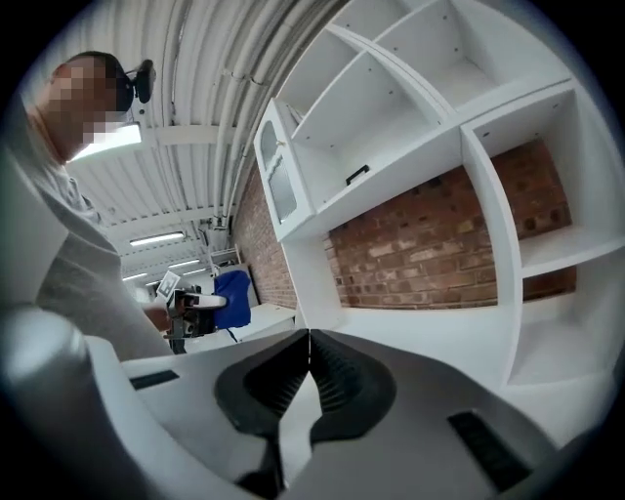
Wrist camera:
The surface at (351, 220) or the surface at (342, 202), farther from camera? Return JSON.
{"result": "surface at (351, 220)"}
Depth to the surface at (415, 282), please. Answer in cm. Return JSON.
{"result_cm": 51.7}
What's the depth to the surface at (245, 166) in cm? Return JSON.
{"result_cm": 163.4}
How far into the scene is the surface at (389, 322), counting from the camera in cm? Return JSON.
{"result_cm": 54.7}
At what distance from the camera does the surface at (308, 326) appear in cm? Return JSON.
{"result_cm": 65.9}
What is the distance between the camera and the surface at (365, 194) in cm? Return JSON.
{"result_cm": 38.2}
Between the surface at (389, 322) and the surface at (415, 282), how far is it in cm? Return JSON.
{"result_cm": 19.8}
